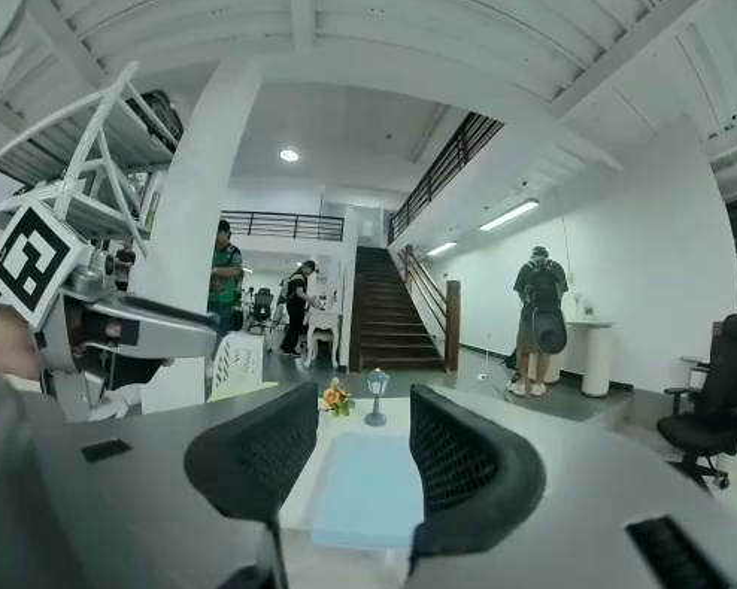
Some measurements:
Input: Compute the depth of the point at (469, 209) in camera coordinates. I need it in feet.
Output: 11 feet
Input: Let me know the depth of the point at (361, 146). I need it in feet.
Output: 20 feet
Input: How far from the camera would you say the point at (267, 196) is? I need it in feet.
Output: 21 feet
Input: What depth does the camera see the point at (252, 273) at? I need it in feet.
Output: 22 feet
Input: How distant is the point at (546, 334) from the point at (252, 273)? I need it in feet.
Output: 24 feet
Input: what depth is the point at (546, 334) at
I need it in feet.
Output: 6 feet
Input: Along the viewing direction, how far away is the point at (554, 196)? I need it in feet.
Output: 8 feet
